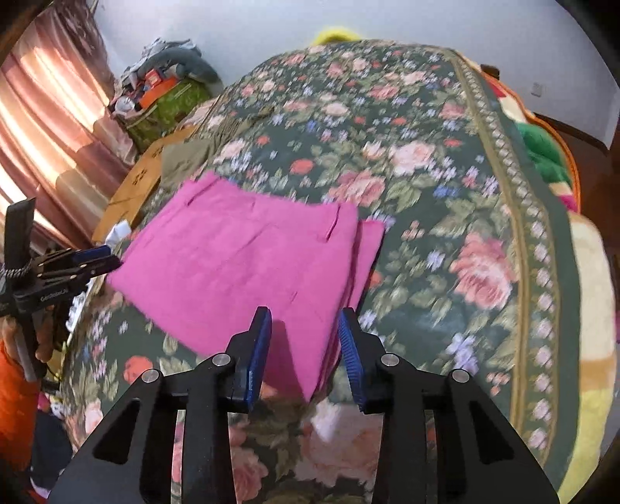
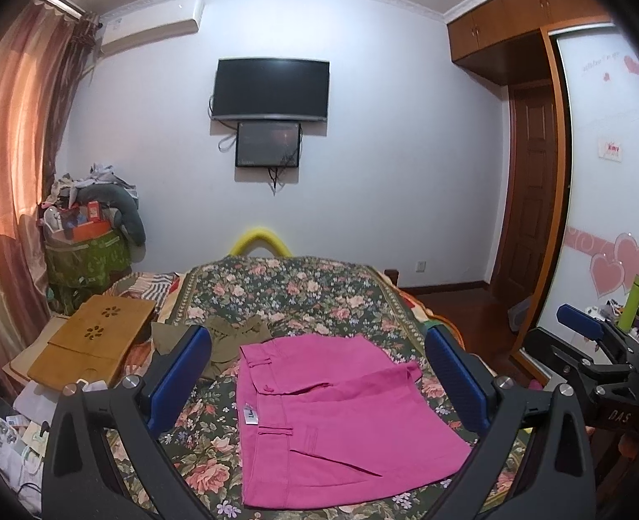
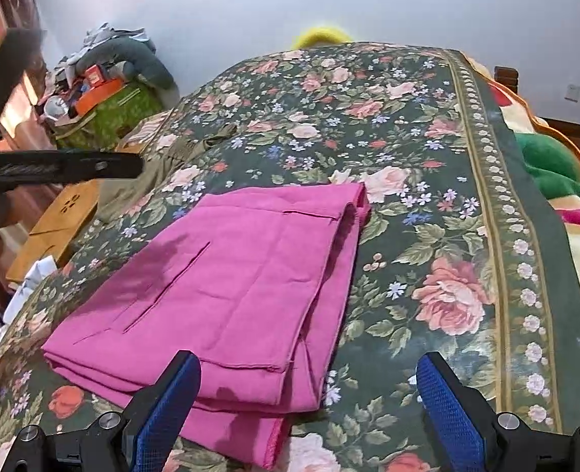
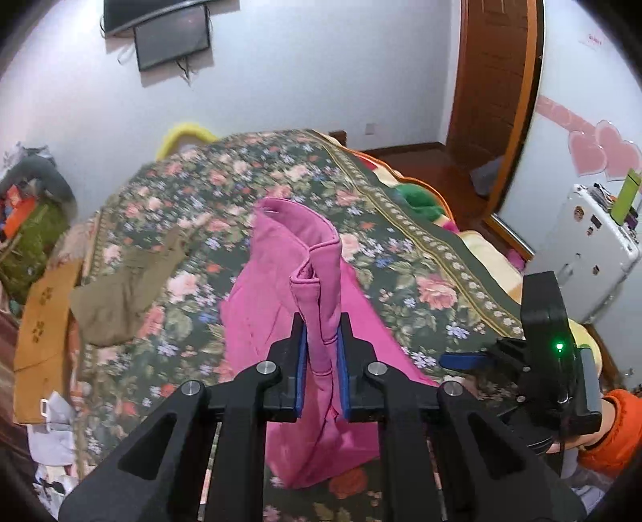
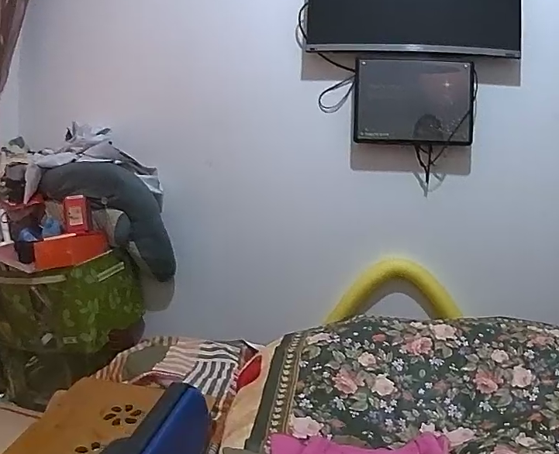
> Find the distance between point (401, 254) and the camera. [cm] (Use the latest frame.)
167.4 centimetres
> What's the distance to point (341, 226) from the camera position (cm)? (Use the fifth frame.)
170.7 centimetres
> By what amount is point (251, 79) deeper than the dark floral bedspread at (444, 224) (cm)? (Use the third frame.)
48.4 centimetres
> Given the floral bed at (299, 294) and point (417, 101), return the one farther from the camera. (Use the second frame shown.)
Point (417, 101)
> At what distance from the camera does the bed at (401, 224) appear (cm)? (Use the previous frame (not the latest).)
40.8 centimetres
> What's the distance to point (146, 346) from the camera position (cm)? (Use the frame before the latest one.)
24.9 centimetres
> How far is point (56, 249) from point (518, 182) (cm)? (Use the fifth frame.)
160.5 centimetres
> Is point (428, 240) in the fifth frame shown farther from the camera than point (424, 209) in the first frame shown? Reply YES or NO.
YES
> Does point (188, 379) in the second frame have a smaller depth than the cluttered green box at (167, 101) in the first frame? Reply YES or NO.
YES
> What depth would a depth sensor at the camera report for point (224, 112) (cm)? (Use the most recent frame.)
173.7 centimetres
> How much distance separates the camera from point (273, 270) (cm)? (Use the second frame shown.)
97.7 centimetres
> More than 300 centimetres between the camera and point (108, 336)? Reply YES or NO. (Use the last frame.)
NO
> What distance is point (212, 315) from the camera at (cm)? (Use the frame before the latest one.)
30.3 centimetres
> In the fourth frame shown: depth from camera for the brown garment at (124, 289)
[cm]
38.4 centimetres
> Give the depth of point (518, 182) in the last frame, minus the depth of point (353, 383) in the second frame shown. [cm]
109.9 centimetres
